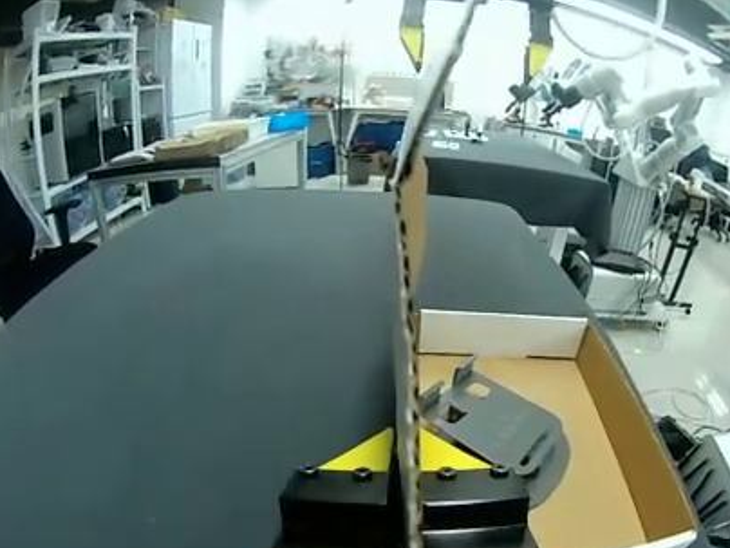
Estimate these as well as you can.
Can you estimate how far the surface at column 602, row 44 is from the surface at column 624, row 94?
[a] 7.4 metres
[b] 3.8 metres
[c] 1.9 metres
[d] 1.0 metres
b
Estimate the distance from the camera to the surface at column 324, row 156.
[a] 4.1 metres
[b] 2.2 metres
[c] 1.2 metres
a
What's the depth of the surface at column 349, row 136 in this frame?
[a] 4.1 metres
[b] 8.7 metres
a
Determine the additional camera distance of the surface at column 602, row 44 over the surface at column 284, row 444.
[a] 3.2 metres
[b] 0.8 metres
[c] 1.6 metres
a
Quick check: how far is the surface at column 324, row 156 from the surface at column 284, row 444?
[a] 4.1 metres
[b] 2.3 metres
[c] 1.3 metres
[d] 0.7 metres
a
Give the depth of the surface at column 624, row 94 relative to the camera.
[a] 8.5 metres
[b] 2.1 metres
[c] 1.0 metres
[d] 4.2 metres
c
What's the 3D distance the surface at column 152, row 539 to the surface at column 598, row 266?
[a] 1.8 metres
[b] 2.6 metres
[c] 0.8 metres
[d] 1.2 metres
a
